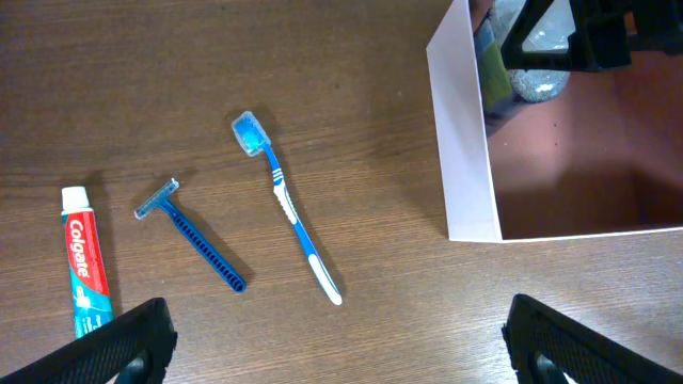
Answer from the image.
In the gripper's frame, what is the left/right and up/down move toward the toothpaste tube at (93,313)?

left by 8.1 in / down by 5.5 in

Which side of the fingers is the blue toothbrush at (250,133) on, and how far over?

left by 3.2 in

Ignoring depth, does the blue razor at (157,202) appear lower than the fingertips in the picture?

no

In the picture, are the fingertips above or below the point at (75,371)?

above

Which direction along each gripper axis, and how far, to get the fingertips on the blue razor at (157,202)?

left by 6.4 in / down by 2.7 in / forward by 7.7 in

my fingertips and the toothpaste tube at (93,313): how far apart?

11.2 in

